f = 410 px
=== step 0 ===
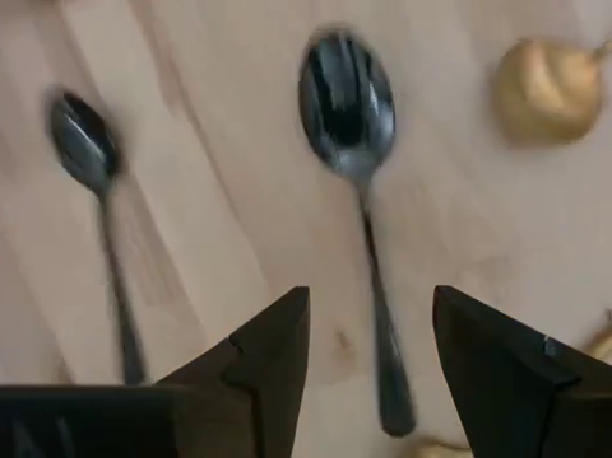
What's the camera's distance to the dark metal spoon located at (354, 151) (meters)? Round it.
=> 0.19 meters
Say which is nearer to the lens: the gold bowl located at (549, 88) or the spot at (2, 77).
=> The gold bowl located at (549, 88)
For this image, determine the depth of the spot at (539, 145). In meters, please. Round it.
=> 0.18 meters
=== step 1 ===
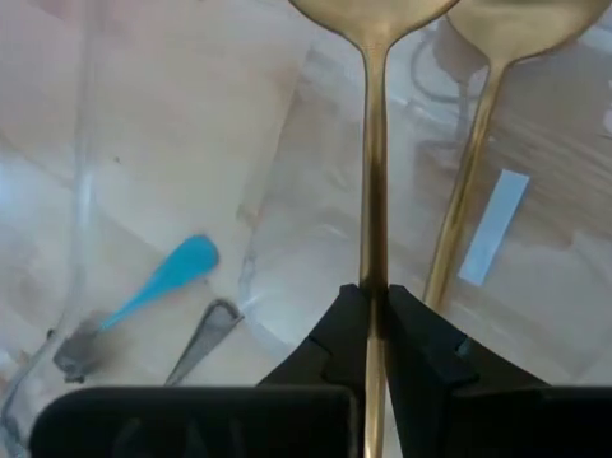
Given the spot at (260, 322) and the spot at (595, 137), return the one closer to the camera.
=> The spot at (595, 137)
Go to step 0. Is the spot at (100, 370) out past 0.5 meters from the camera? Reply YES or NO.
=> NO
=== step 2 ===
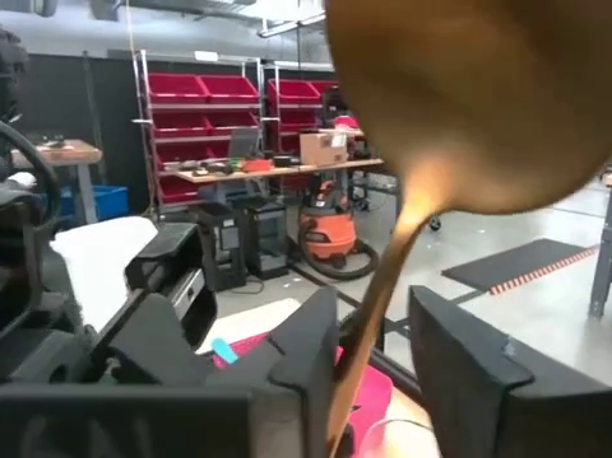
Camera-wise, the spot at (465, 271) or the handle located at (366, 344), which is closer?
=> The handle located at (366, 344)
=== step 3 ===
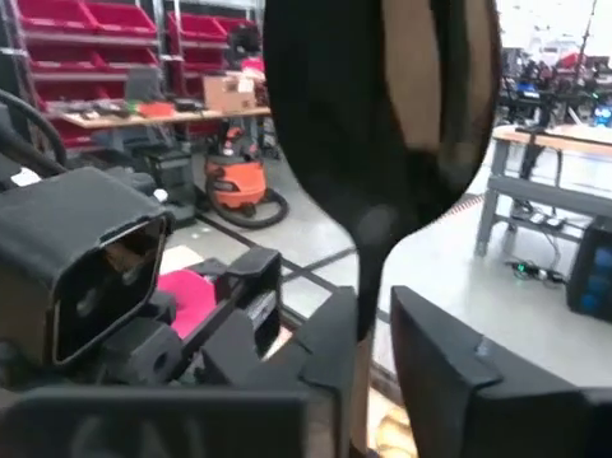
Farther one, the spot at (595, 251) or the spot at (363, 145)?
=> The spot at (595, 251)
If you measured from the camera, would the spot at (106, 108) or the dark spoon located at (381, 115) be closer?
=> The dark spoon located at (381, 115)
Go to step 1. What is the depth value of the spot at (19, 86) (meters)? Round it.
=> 0.26 meters
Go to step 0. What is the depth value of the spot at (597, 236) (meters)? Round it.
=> 0.18 meters
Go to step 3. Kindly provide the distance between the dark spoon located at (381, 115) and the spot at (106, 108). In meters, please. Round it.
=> 3.12 meters
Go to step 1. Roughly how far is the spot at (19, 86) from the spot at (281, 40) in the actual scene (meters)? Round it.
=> 0.19 meters
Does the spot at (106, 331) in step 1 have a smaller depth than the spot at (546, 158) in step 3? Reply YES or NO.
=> YES
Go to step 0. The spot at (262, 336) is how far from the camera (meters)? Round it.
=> 0.07 meters
